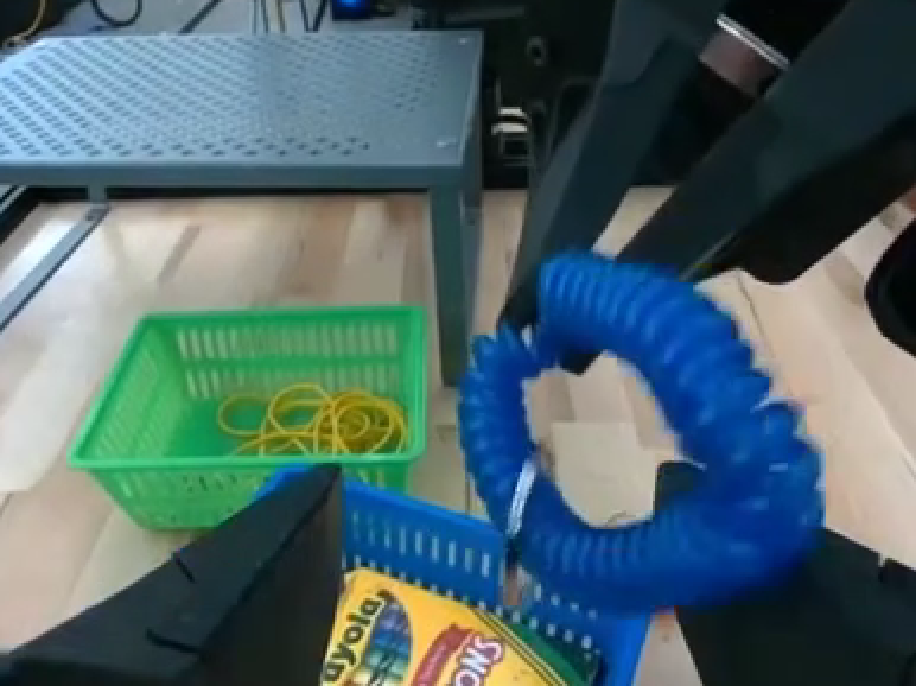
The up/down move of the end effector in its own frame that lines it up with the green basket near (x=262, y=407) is 11.3 cm down.
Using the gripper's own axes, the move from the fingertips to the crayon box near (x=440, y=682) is 0.8 cm to the left, 13.7 cm down and 11.0 cm forward.
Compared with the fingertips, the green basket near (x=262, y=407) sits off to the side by 10.4 cm to the left.
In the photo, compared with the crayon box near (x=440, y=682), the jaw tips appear higher.
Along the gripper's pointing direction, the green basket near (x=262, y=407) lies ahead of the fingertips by 28.7 cm.
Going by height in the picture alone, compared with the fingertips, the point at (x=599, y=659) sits lower.
